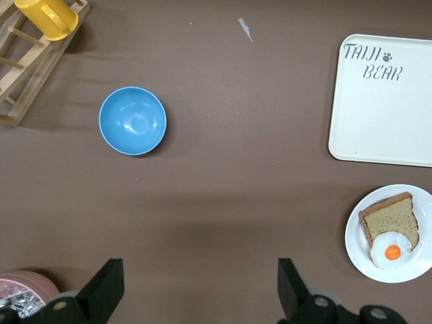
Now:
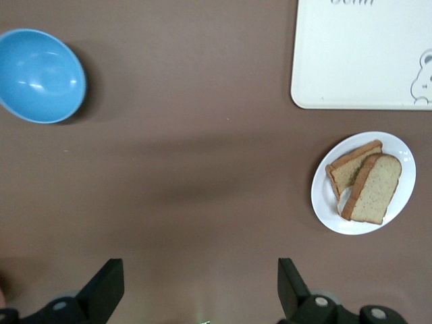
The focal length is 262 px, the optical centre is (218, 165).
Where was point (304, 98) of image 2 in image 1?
[340, 151]
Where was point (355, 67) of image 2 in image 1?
[385, 129]
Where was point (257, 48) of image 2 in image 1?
[301, 109]
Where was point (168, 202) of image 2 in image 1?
[215, 231]
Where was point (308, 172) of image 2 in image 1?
[342, 217]
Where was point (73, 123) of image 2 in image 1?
[147, 157]
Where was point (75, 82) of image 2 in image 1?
[156, 126]
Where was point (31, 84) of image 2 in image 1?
[124, 124]
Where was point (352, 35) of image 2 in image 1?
[382, 103]
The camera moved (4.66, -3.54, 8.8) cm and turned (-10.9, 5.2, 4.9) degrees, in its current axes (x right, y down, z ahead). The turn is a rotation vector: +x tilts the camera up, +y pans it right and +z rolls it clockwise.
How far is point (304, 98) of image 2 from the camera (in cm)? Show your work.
Match in image 1: (340, 151)
Lens distortion: small
Corrected for the turn = (340, 151) rotated by (10.9, -5.2, -4.9) degrees = (312, 92)
Parallax in x = 312 - 304 = 8 px, too small to triangulate
Depth: about 49.0 cm
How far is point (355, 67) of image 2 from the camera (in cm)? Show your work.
Match in image 1: (385, 129)
Lens distortion: small
Corrected for the turn = (385, 129) rotated by (10.9, -5.2, -4.9) degrees = (355, 66)
Parallax in y = 66 - 67 = -1 px, too small to triangulate
Depth: about 48.2 cm
